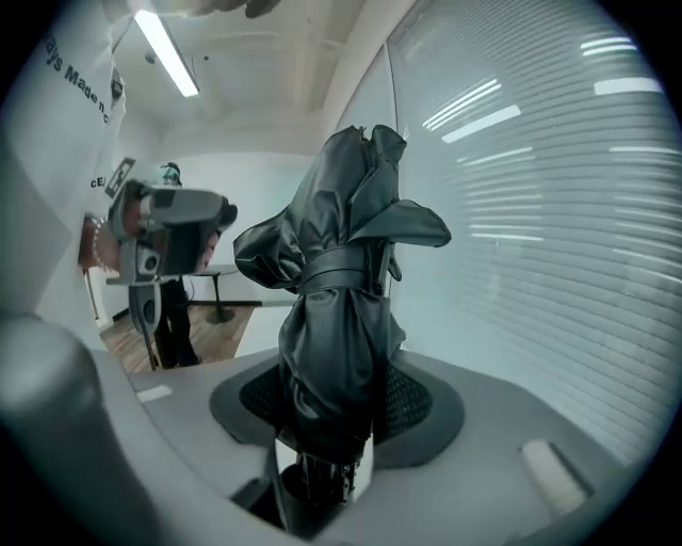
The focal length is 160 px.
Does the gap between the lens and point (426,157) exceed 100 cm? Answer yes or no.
No.
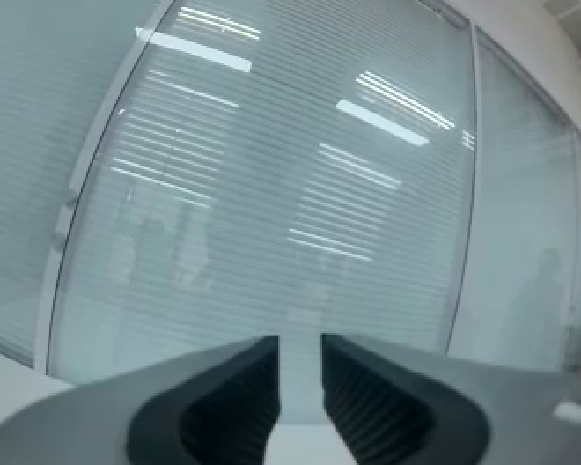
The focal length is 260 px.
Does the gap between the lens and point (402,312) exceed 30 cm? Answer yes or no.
Yes.
